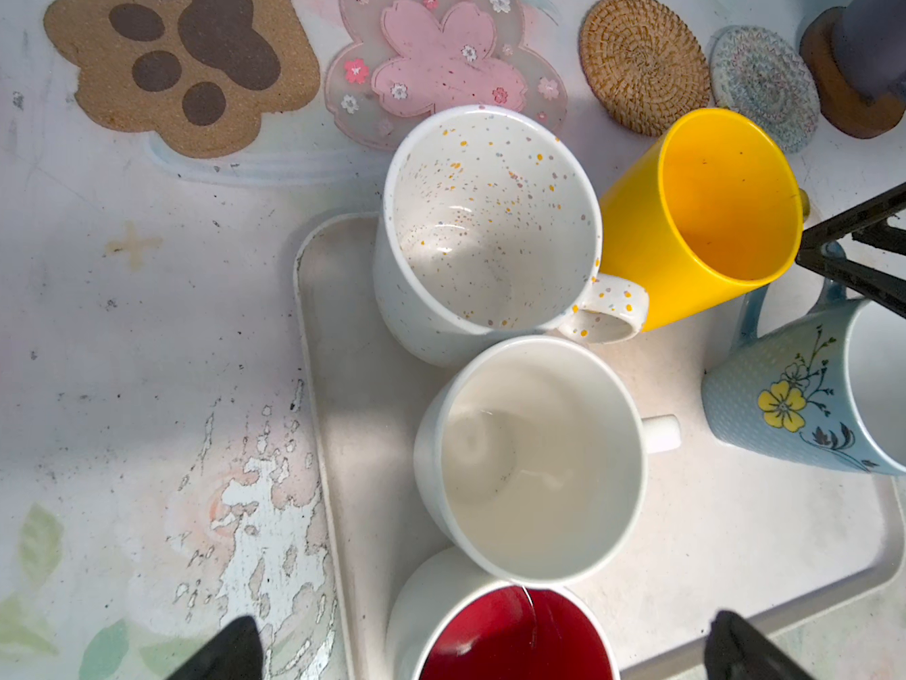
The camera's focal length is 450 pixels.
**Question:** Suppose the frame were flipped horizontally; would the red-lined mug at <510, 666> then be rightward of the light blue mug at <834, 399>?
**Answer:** Yes

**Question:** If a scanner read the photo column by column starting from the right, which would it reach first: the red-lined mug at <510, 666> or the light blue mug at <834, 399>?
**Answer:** The light blue mug

